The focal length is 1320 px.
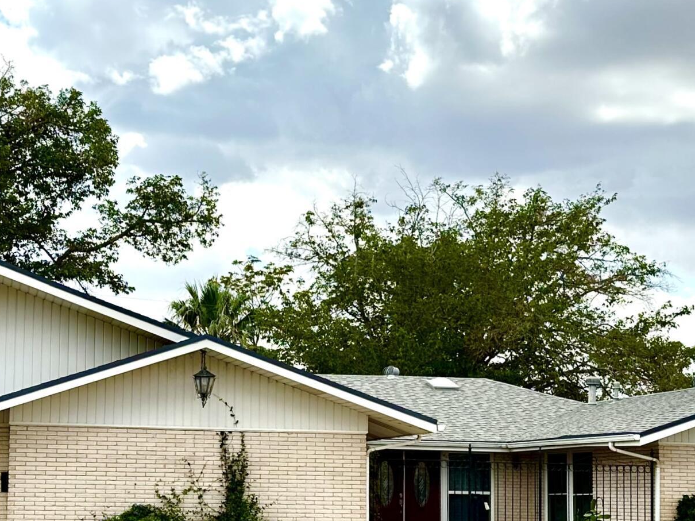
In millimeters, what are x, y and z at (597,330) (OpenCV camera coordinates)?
(9457, 2695, 50595)

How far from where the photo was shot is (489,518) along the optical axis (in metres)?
27.5

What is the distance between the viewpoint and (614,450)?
81.8 feet

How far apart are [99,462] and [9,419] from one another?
5.12 feet

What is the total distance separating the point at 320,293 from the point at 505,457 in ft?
79.3

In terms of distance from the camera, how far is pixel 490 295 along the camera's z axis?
48.6 m

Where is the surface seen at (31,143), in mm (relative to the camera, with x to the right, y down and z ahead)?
(-9221, -3398, 38560)

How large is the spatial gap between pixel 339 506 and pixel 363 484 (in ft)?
1.85

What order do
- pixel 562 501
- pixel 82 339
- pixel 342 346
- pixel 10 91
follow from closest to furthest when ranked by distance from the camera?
pixel 82 339, pixel 562 501, pixel 10 91, pixel 342 346

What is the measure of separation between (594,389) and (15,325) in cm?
2007

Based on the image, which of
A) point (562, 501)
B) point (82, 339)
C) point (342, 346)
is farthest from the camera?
point (342, 346)

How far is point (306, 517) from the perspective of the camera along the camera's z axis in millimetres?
21415

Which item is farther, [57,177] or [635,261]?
[635,261]

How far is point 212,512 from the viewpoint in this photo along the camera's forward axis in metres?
20.8

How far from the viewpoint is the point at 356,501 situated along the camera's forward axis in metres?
21.8

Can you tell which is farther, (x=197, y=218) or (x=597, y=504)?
(x=197, y=218)

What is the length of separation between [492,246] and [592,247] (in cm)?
418

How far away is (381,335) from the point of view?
49591 mm

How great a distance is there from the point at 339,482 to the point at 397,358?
25221 mm

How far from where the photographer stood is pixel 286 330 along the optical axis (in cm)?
5027

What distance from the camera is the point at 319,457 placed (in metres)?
21.6

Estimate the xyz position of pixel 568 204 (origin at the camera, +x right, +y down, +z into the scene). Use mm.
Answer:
(8782, -2161, 53521)
